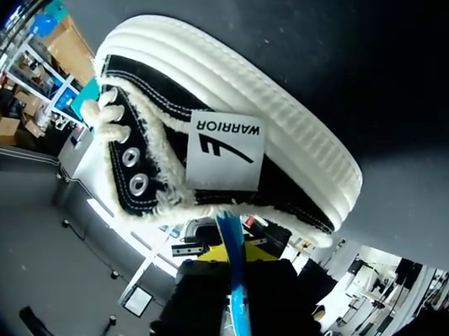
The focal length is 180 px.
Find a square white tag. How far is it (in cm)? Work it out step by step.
Pixel: (227, 142)
Edges: (187, 149), (263, 154)
Size in the image = sqrt((263 - 187)^2 + (154 - 149)^2) = 76 px
True size: about 3.6 cm
Depth = focal length * true size / size in the image = 180 * 3.6 / 76 = 8.5 cm
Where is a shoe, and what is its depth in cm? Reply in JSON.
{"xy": [161, 71], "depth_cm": 8.0}
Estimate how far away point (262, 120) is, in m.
0.08
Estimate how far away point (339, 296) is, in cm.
319.3
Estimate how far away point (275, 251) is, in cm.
198.4
